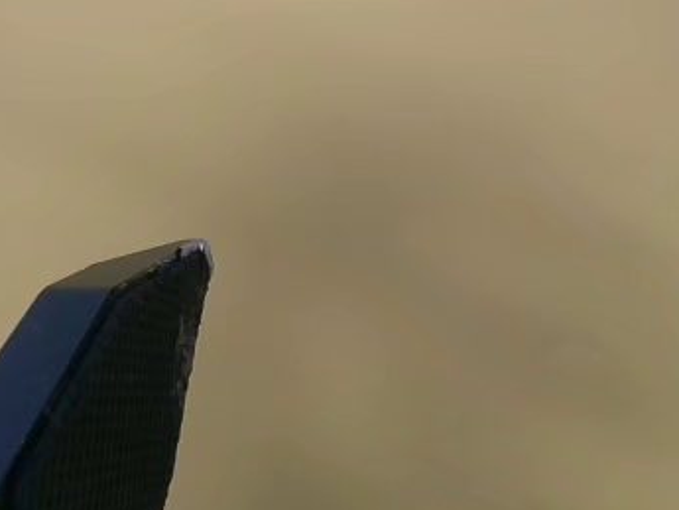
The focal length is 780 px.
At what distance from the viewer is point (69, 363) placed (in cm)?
6.7

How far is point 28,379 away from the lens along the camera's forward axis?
0.066 m

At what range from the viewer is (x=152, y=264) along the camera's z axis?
0.087 metres

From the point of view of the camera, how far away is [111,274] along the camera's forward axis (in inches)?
3.26

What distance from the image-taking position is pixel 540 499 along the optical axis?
11.1 centimetres

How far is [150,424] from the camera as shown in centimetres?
8.4

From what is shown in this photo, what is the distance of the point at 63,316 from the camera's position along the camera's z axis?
2.87 inches

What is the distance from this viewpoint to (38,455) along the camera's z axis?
0.062m

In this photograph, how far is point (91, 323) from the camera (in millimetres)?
71
